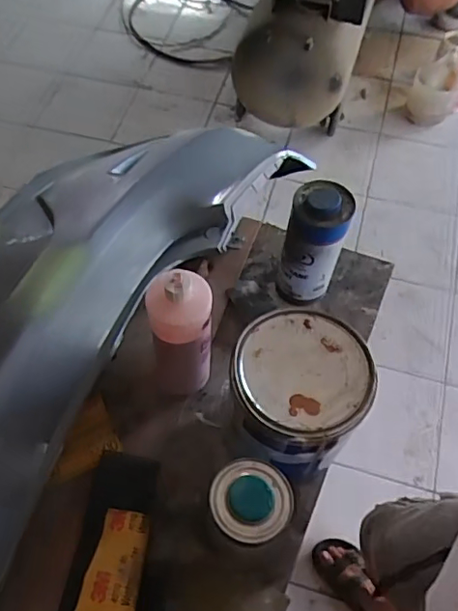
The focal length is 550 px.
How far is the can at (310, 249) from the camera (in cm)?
82.6
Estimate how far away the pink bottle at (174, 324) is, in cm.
72.6
